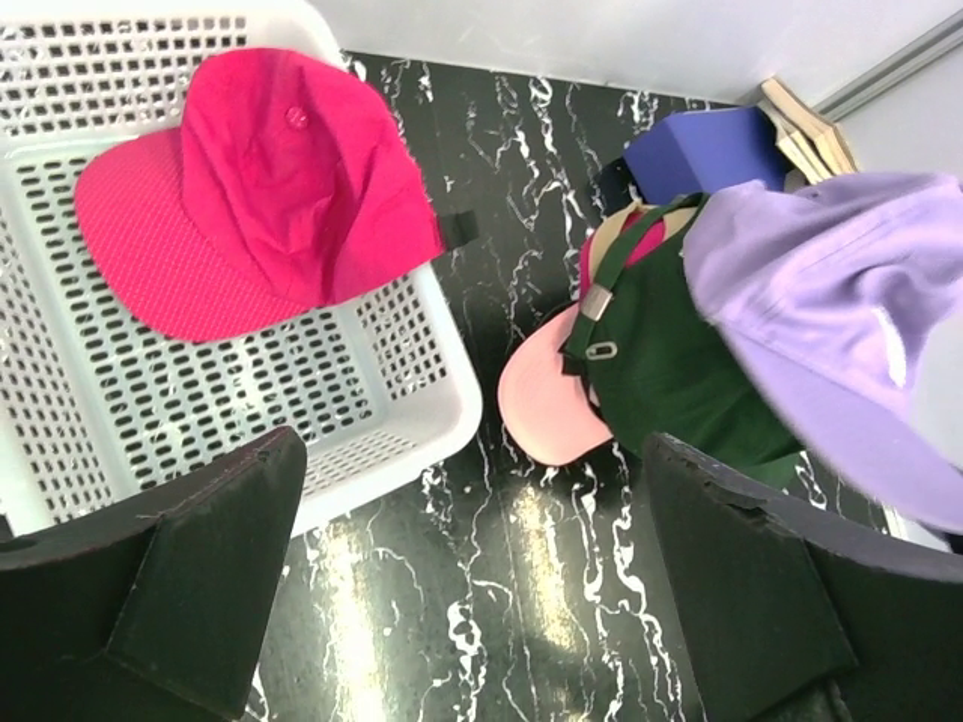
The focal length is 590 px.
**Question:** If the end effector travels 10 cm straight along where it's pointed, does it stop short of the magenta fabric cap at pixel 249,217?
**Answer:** Yes

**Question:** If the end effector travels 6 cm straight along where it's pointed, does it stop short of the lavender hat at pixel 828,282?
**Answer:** Yes

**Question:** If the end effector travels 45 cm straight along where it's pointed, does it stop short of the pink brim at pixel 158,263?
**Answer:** No

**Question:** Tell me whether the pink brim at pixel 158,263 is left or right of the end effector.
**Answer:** Left

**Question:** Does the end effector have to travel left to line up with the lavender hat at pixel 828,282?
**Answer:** No

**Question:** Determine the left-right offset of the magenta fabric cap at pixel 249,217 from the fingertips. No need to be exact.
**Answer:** 16 cm left

